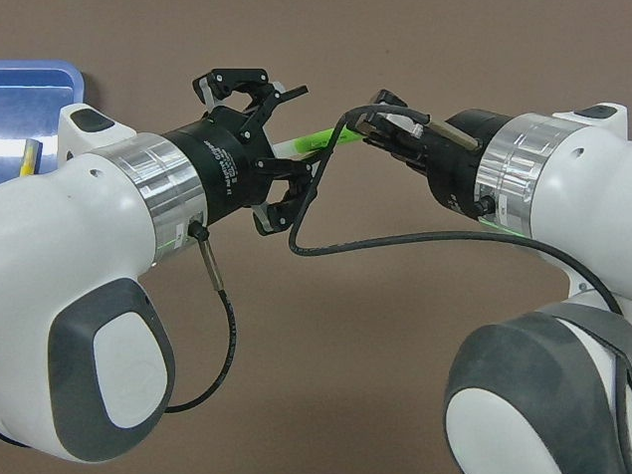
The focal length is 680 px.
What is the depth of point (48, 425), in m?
0.387
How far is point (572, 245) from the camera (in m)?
0.382
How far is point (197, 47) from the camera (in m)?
0.906
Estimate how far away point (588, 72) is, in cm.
90.5
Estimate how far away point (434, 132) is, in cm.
47.5
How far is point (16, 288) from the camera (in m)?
0.362
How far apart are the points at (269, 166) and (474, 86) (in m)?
0.423
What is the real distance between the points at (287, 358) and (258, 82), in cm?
41.4
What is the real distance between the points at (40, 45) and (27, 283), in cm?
63.3
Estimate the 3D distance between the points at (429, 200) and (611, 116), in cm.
44.3
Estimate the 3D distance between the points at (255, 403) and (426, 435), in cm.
21.5
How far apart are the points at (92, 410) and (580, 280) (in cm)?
29.3
